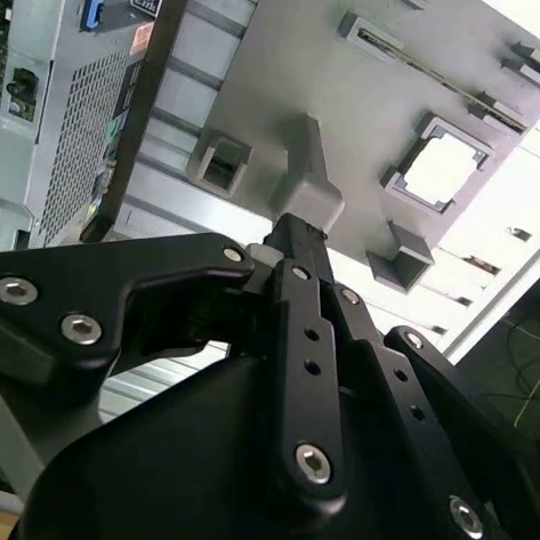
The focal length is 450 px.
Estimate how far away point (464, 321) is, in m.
0.439
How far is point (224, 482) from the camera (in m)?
0.062
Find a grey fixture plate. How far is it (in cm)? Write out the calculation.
Pixel: (293, 66)
Opposite edges: (241, 46), (498, 166)
Apparent span = sqrt((498 - 241)**2 + (166 - 46)**2) = 284 px
Real span ~ 21.4 cm
Depth = focal length * real span / apparent span = 450 * 21.4 / 284 = 33.9 cm
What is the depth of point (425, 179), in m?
0.343
